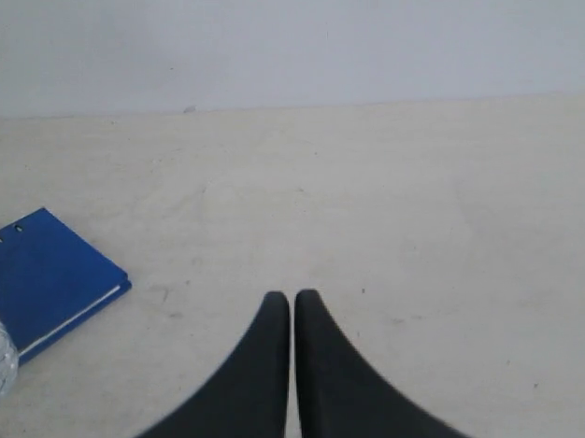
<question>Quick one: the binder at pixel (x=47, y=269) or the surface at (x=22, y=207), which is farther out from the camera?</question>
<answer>That would be the surface at (x=22, y=207).</answer>
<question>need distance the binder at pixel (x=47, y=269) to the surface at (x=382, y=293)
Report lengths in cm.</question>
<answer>They're about 28.6cm apart.</answer>
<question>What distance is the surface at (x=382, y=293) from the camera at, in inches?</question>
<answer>14.4in, roughly.</answer>
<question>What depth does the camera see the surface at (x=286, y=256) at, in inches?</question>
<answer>Its depth is about 16.1in.</answer>
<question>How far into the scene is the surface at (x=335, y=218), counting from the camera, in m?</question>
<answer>Close to 0.447m.</answer>
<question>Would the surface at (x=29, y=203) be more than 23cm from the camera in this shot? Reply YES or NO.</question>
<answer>YES</answer>
